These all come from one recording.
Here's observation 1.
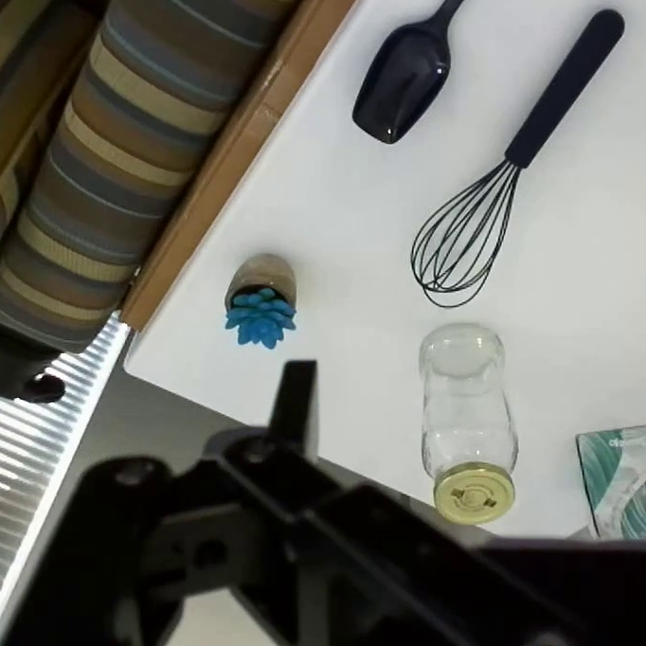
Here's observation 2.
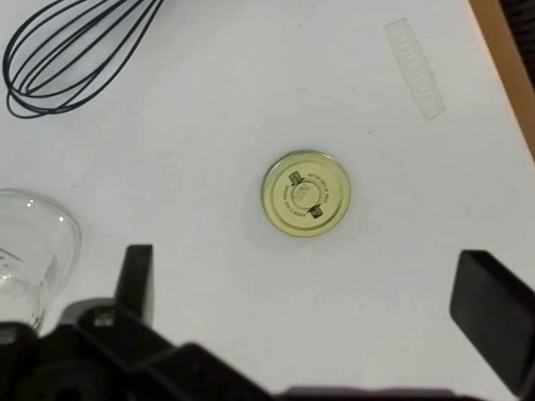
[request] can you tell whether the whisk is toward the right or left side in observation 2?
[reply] left
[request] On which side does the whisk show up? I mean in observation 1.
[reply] right
